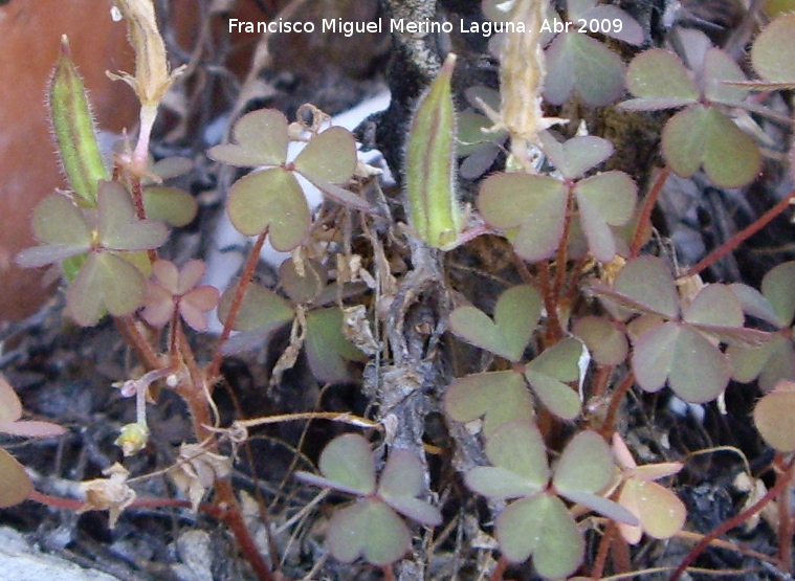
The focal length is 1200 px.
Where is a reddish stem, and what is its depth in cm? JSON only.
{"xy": [237, 304], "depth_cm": 9.2}
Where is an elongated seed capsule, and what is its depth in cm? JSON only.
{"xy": [433, 164], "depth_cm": 8.9}
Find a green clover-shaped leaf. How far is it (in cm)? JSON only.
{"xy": [278, 177], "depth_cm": 9.0}
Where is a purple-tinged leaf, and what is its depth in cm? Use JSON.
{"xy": [710, 147], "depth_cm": 9.2}
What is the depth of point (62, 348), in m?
0.114
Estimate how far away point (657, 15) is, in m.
0.104
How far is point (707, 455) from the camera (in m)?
0.108
